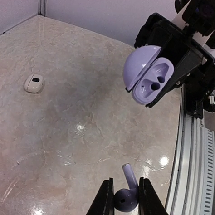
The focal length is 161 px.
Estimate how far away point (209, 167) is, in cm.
35.7
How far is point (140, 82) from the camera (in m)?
0.136
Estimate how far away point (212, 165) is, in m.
0.364
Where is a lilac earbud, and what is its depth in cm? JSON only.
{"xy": [125, 199], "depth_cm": 8.2}
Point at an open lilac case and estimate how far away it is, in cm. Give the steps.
Pixel: (151, 76)
Endpoints: (131, 52), (160, 90)
Size in pixels = √((160 − 131)² + (90 − 52)²) = 48 px
Actual size ≈ 4.1 cm
Depth = focal length × actual size ÷ size in pixels = 161 × 4.1 ÷ 48 = 13.8 cm
